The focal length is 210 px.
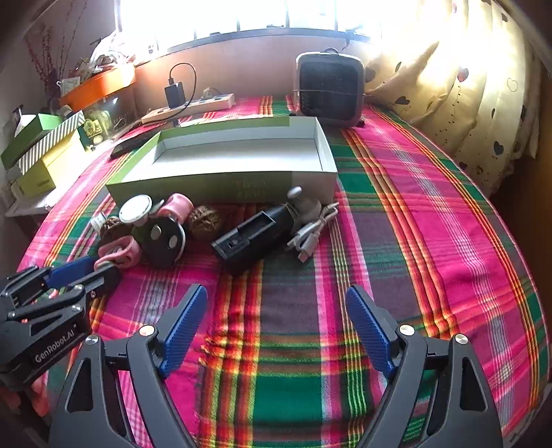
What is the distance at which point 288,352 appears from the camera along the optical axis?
0.109 m

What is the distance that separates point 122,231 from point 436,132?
2.693 ft

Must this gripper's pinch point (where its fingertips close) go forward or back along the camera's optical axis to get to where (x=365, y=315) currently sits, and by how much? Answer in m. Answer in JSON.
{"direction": "back", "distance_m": 0.046}

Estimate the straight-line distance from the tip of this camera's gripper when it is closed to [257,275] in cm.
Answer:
2.2

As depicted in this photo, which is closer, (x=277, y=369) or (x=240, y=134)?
(x=277, y=369)

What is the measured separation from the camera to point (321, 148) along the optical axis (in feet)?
0.747

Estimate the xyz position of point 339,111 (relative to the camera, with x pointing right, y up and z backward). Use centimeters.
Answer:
(10.6, 19.6, -29.6)

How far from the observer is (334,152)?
0.859ft

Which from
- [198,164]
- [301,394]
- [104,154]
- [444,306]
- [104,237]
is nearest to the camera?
[301,394]

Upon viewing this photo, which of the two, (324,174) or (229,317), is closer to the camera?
(229,317)

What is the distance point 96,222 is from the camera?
158mm

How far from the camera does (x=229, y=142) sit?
28.6 centimetres

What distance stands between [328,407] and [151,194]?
228 mm

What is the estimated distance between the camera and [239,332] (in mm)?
119

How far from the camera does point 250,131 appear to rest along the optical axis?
27.9cm

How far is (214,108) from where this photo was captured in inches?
17.21

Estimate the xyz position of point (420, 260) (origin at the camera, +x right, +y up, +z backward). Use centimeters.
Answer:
(12.0, -2.4, -14.5)

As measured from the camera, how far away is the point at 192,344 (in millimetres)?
113

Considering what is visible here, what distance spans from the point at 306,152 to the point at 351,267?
0.545 feet

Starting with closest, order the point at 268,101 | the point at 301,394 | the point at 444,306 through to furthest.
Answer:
the point at 301,394 < the point at 444,306 < the point at 268,101

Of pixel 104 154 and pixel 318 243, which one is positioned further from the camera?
pixel 104 154

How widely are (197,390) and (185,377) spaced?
0.011 m

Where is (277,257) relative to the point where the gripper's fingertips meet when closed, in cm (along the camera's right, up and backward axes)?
(0.1, 1.7, -2.6)

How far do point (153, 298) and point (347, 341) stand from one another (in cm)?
13.7

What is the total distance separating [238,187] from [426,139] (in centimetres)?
40.1

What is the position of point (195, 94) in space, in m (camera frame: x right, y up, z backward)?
(-0.249, 0.436, -0.540)

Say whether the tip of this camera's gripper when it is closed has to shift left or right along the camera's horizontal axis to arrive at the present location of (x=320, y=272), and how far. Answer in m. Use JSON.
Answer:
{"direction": "right", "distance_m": 0.031}
